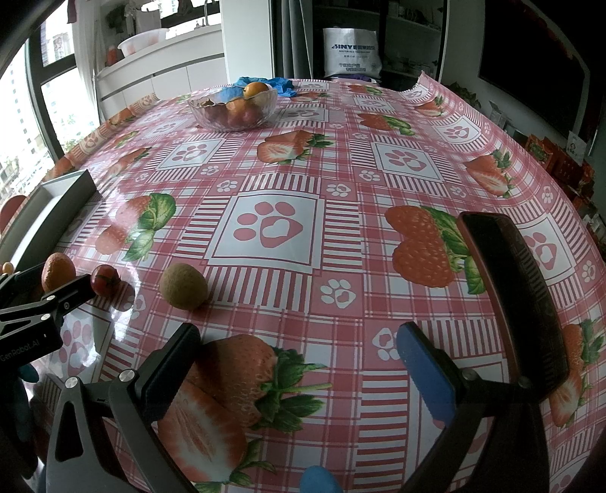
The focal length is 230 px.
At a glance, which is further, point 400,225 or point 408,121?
point 408,121

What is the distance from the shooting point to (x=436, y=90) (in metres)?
0.338

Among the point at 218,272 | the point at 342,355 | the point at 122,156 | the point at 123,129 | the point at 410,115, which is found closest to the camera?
the point at 342,355

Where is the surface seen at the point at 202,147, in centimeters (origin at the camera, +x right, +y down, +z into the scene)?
(-12.0, -14.2, 25.4)

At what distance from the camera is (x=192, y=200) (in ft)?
0.615

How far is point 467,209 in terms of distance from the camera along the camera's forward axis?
0.176 m

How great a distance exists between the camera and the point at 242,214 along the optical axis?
0.171 meters

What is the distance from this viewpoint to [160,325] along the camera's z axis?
0.389ft

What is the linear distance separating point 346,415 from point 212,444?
6.6cm

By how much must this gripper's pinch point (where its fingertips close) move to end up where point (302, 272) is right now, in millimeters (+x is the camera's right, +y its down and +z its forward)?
(2, -29, 10)

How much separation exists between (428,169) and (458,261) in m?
0.129

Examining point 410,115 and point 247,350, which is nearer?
point 247,350

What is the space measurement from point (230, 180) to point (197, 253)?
86mm

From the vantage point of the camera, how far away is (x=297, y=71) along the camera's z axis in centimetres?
94.8

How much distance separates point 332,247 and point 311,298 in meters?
0.040

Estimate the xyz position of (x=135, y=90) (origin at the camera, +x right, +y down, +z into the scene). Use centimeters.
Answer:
(-115.5, -120.3, 102.0)

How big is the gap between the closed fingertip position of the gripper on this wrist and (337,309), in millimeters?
23

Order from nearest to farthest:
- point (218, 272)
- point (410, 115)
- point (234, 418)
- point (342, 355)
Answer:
1. point (234, 418)
2. point (342, 355)
3. point (218, 272)
4. point (410, 115)

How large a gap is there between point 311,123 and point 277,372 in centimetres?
30.1

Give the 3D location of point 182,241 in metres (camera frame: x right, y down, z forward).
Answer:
(-0.085, -0.013, 0.158)

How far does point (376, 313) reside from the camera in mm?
122

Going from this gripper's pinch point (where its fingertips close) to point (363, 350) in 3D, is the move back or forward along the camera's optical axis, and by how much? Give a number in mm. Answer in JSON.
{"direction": "back", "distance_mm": 20}

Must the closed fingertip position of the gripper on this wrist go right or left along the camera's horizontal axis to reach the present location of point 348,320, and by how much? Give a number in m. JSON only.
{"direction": "right", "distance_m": 0.026}

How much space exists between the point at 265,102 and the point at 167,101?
51.6 centimetres

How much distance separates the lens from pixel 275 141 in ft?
0.811

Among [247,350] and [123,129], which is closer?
[247,350]

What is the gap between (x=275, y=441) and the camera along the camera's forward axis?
8.3cm
